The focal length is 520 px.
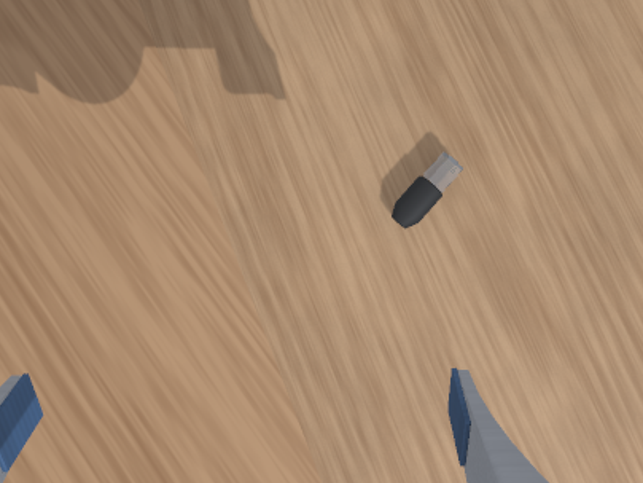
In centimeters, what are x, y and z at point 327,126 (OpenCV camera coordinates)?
(0.3, -5.5, 24.4)

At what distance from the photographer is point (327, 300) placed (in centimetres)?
24.3

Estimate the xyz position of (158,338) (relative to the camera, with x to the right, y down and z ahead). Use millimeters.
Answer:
(-75, 44, 250)

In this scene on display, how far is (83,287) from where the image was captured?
25.4 cm

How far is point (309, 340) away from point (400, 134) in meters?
0.10

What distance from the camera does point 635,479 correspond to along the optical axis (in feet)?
0.75

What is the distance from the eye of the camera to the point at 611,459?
23.0cm

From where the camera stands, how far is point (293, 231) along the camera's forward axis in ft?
0.80

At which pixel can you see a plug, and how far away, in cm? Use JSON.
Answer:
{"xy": [425, 192], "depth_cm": 22.7}

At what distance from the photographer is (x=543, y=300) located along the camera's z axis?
0.766 feet

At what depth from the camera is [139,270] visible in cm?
25.2

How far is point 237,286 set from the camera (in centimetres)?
24.7
